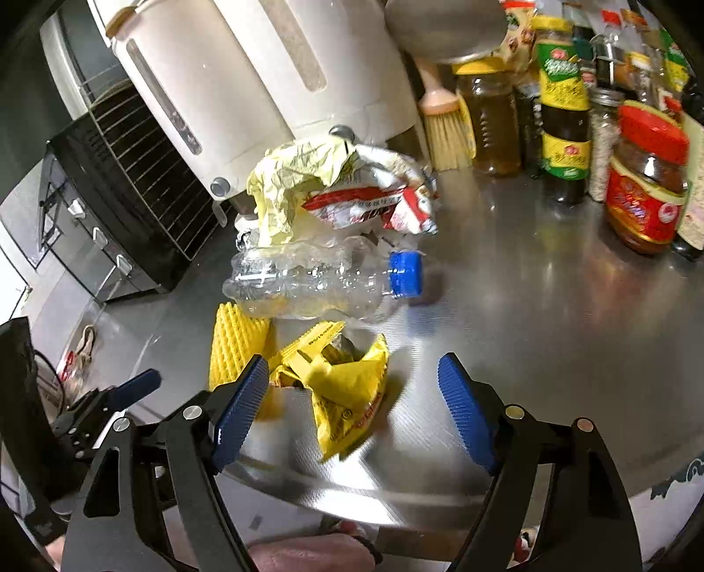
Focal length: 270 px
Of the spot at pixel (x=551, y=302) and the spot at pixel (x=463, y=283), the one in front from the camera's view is the spot at pixel (x=551, y=302).
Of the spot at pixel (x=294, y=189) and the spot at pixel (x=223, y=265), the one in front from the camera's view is the spot at pixel (x=294, y=189).
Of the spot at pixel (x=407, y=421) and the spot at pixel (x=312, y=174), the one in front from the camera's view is the spot at pixel (x=407, y=421).
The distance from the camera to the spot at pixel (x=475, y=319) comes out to 6.7 inches.
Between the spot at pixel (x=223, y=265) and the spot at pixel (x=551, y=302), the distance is 15.2 inches.
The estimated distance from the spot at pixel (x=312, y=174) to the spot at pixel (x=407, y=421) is 6.7 inches.
